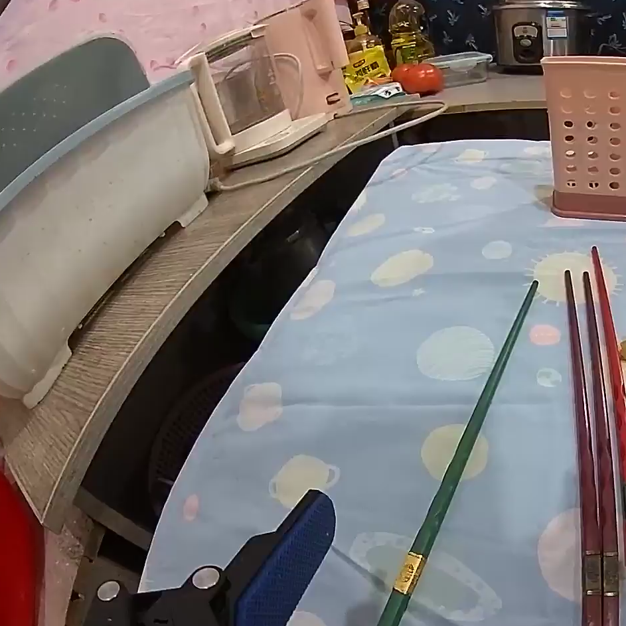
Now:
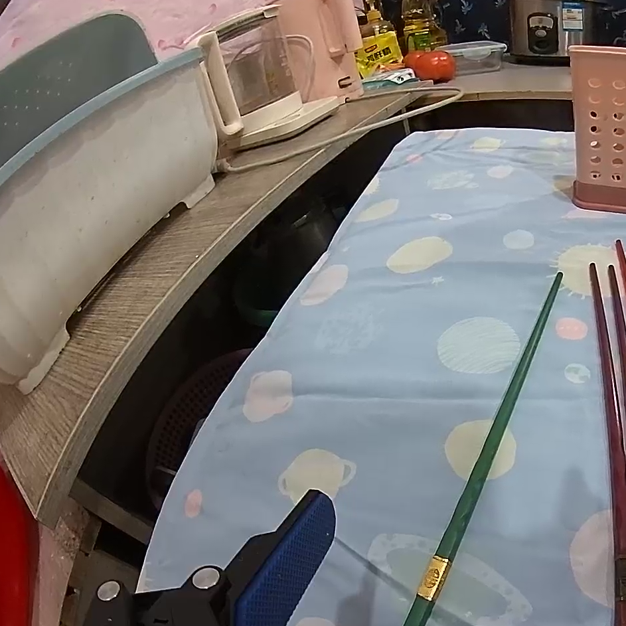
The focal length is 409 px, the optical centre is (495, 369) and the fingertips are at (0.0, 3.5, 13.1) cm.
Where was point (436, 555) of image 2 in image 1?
[412, 551]
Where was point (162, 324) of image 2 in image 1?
[160, 340]
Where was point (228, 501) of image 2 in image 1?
[223, 504]
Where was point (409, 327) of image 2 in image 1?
[390, 338]
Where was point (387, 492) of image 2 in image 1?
[368, 493]
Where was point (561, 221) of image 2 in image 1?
[539, 230]
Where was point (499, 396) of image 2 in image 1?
[473, 401]
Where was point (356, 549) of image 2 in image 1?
[338, 548]
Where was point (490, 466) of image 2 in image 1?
[464, 467]
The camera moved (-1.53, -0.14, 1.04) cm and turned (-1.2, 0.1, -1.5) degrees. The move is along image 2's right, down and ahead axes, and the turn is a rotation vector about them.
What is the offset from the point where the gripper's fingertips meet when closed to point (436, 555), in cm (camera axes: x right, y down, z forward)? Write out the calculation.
Same point in image 1: (412, 551)
Lens distortion: too large to triangulate
Estimated depth ~ 16.3 cm
Right of the camera ~ -2.6 cm
Down from the camera ~ 8.1 cm
From the fingertips = (right, down, depth) - fingertips = (-2.6, 8.1, 16.3) - (0.0, 3.5, 13.1) = (-2.6, 4.6, 3.2) cm
Would closing now pinch that exact spot? no
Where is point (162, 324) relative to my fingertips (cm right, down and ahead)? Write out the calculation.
Same point in image 1: (160, 340)
Lens distortion: too large to triangulate
Estimated depth ~ 22.4 cm
Right of the camera ~ -24.3 cm
Down from the camera ~ -3.3 cm
From the fingertips = (right, down, depth) - fingertips = (-24.3, -3.3, 22.4) - (0.0, 3.5, 13.1) = (-24.3, -6.8, 9.3) cm
Would closing now pinch that exact spot? no
